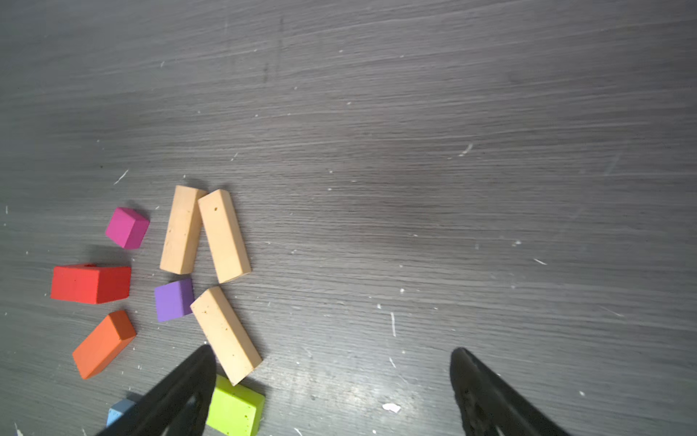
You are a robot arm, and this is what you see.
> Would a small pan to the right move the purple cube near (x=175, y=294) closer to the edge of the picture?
Yes.
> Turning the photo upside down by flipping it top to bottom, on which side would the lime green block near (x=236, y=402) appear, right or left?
Left.
